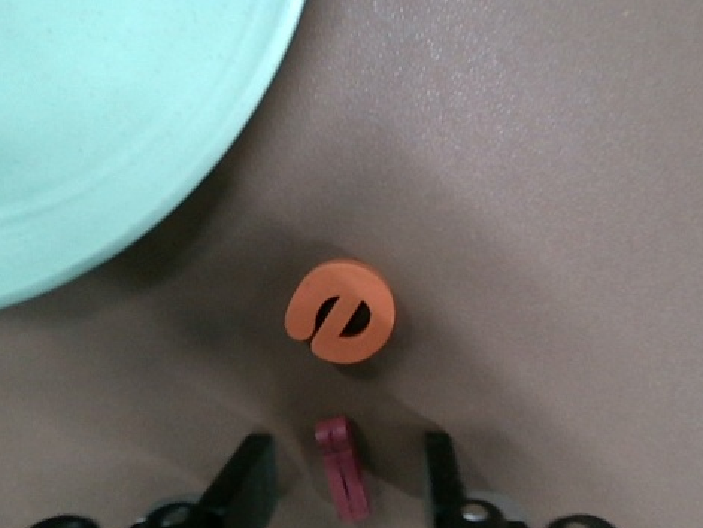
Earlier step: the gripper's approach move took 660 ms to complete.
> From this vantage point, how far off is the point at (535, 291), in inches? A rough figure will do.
6 inches
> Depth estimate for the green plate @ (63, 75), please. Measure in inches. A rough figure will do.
5 inches
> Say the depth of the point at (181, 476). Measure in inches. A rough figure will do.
6 inches
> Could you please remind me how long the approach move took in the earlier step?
The approach move took 660 ms.
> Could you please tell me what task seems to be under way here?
The gripper seems to be getting ready to pick up a small object from the table.
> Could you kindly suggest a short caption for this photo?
A gripper near small colourful pieces and a pale turquoise plate on a brownish tabletop.
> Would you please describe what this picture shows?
A gripper's two dark fingers are at the bottom edge with a small dark-pink object between them, an orange letter-e-shaped piece lies on a brownish surface just beyond, and part of a pale turquoise round plate is at the upper left.
